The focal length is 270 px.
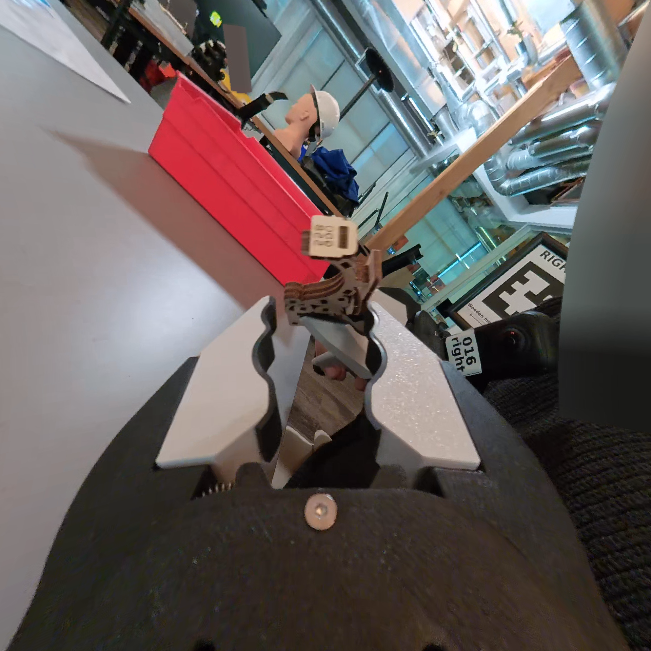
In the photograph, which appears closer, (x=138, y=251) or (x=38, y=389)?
(x=38, y=389)

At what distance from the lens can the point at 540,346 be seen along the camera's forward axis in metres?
0.18

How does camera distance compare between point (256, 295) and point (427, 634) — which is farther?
point (256, 295)

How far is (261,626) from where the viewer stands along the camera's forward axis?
38 mm

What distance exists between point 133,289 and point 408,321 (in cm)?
21.0

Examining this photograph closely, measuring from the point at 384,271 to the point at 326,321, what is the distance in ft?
6.72

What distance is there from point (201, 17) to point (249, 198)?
6531 mm

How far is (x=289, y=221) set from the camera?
0.38m

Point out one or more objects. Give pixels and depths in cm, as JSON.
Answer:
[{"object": "desk", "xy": [88, 268], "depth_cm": 18.1}]

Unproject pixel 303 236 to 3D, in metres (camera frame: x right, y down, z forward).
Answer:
(-0.008, -0.032, 0.098)

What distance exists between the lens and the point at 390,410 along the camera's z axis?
2.92 inches

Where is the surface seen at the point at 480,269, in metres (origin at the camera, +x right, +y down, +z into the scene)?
(2.075, -0.751, 3.653)

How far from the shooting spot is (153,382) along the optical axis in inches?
6.44

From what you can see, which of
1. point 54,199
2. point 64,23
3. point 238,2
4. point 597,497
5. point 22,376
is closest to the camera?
point 22,376

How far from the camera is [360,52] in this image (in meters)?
4.78

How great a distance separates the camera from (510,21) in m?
2.02

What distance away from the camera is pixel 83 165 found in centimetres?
24.7

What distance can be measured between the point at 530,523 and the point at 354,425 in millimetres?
237
